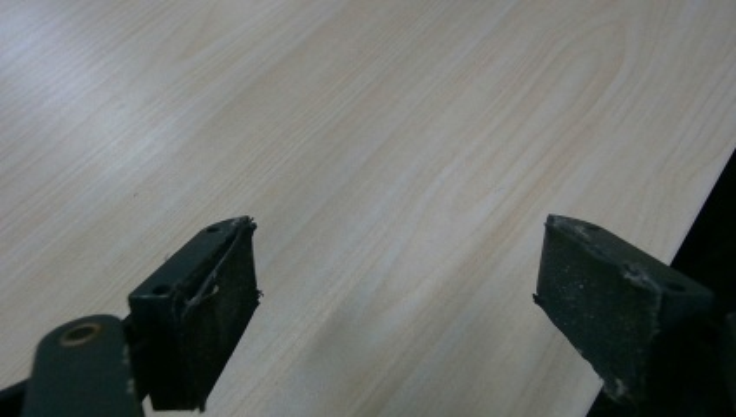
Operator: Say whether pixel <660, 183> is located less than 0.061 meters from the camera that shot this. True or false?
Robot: false
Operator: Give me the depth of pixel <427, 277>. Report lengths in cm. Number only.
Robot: 13
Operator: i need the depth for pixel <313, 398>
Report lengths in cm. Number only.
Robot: 12
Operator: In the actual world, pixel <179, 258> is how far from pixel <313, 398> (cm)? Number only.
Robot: 7
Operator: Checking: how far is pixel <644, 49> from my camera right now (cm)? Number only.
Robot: 16
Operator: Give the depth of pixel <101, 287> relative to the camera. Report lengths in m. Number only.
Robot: 0.15
